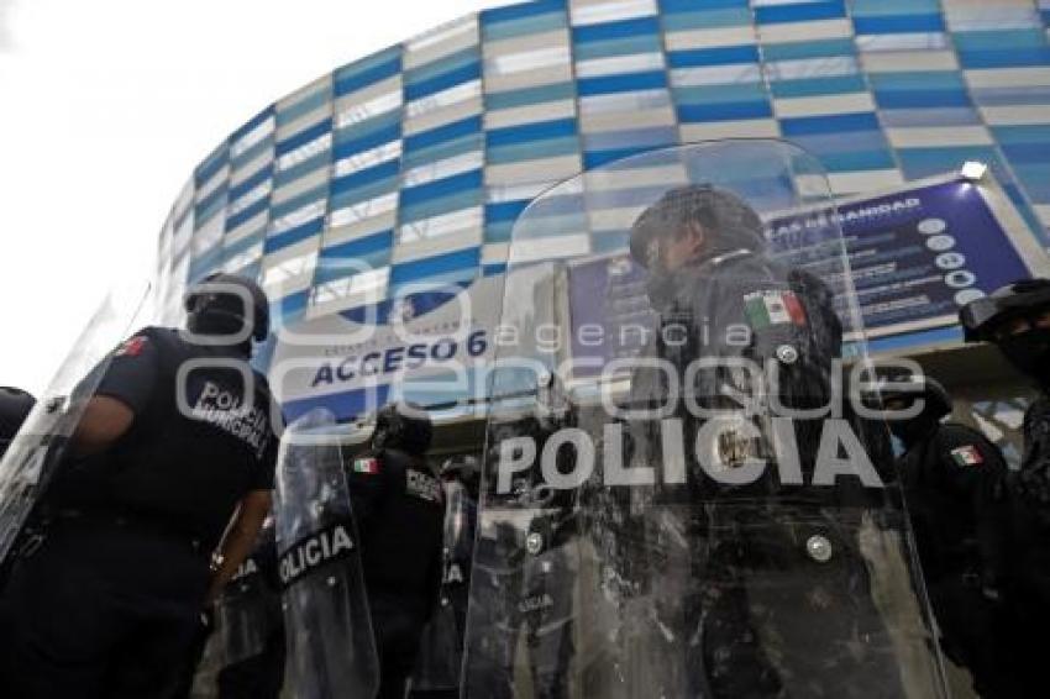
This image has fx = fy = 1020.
- Compare the depth of the black riot helmet at (702,211) and the transparent riot shield at (451,597). Which is farther?
- The transparent riot shield.
- What is the longest dimension of the black riot helmet at (702,211)?
- Approximately 24 centimetres.
